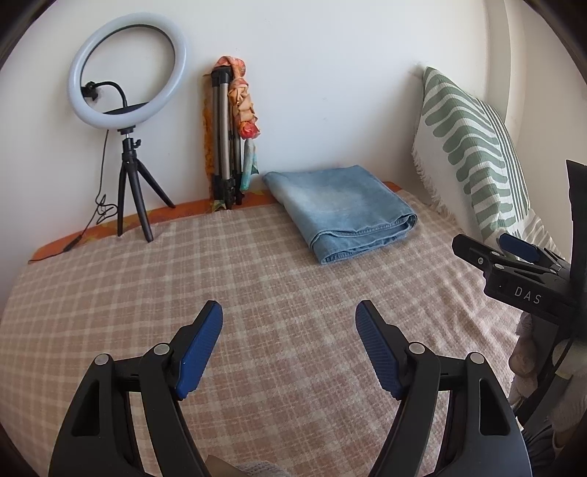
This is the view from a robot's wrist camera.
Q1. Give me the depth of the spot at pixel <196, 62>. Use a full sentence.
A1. The spot at pixel <196, 62> lies at roughly 31.5 cm from the camera.

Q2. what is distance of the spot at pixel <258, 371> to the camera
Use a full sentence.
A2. Relative to the camera, the spot at pixel <258, 371> sits at a depth of 20.7 cm.

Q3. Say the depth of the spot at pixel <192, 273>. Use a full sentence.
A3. The spot at pixel <192, 273> has a depth from the camera of 31.3 cm.

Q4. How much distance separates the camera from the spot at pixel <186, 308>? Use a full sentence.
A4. The estimated depth of the spot at pixel <186, 308> from the camera is 26.3 cm.

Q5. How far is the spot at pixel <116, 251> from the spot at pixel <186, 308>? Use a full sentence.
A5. The spot at pixel <186, 308> lies at a distance from the spot at pixel <116, 251> of about 22.5 cm.

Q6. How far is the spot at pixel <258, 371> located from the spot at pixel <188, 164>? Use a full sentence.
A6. The spot at pixel <258, 371> and the spot at pixel <188, 164> are 43.2 cm apart.

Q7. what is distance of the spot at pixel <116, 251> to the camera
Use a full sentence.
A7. The distance from the camera to the spot at pixel <116, 251> is 34.0 cm.

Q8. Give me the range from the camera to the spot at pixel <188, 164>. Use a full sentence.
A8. Judging by eye, the spot at pixel <188, 164> is 44.3 cm from the camera.

